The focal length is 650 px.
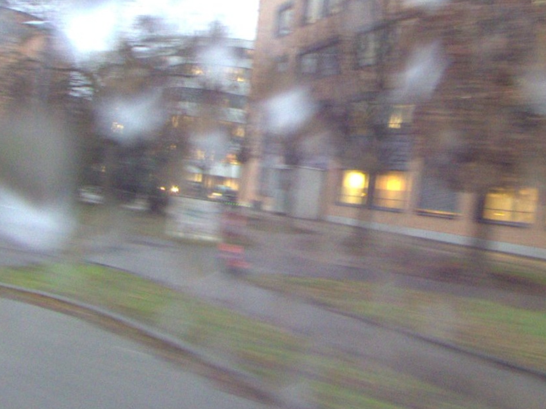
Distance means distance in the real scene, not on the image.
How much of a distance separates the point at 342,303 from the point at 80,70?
45.6 feet

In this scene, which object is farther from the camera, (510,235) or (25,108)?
(510,235)

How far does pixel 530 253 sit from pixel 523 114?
1068 cm

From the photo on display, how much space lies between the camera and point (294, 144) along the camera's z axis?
2333cm

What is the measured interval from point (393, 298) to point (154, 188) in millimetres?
14016

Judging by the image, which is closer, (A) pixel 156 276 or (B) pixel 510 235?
(A) pixel 156 276

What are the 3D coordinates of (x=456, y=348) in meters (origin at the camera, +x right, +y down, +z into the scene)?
(2.06, 1.55, 7.15)

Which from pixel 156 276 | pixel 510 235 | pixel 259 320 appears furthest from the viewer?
pixel 510 235

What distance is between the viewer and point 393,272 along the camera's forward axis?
14000 mm

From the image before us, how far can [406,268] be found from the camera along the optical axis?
1446cm

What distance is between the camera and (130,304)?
7.61m

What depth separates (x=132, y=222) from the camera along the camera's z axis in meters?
19.5

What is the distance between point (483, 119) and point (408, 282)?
3.35 meters

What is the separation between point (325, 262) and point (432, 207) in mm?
13970

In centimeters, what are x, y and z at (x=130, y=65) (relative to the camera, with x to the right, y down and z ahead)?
(-497, -466, 2297)

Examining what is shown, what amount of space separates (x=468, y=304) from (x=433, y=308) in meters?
1.04

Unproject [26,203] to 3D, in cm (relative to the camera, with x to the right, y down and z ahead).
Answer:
(-547, -1, 1463)

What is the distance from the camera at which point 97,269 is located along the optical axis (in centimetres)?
991

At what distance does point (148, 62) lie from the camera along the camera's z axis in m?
21.3

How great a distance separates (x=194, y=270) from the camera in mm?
11249

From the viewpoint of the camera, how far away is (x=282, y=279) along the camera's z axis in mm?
11042

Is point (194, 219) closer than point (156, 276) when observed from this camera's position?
No

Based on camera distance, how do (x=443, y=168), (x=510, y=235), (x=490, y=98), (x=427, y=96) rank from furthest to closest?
(x=510, y=235), (x=443, y=168), (x=427, y=96), (x=490, y=98)
